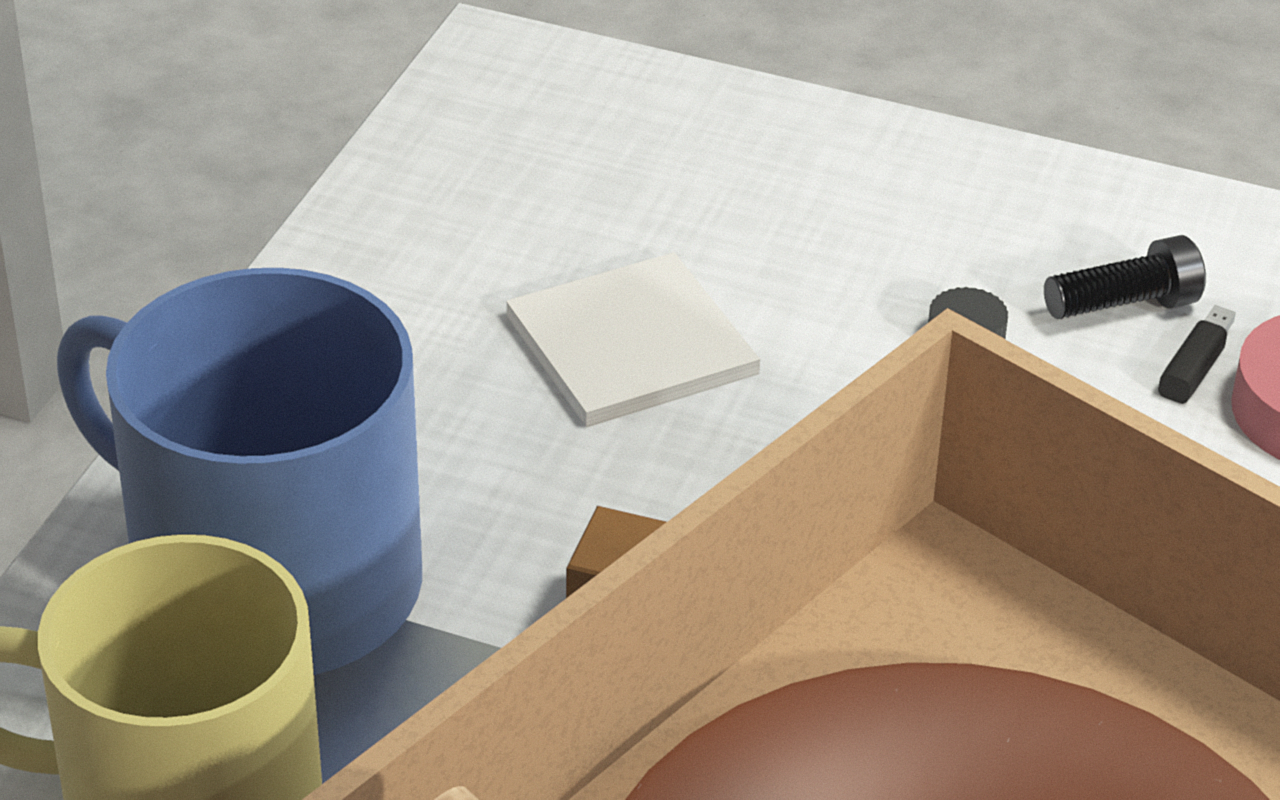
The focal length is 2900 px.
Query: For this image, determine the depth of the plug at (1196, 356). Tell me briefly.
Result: That's 0.992 meters.
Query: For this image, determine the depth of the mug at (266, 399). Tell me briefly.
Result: About 0.925 meters from the camera.
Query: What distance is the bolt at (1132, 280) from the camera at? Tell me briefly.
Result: Around 1.014 meters.
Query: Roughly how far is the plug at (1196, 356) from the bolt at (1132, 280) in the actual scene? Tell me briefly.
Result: ~0.039 meters
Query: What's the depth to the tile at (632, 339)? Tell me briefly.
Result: Approximately 1.001 meters.
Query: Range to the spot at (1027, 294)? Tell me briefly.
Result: The camera is 1.034 meters from the spot at (1027, 294).
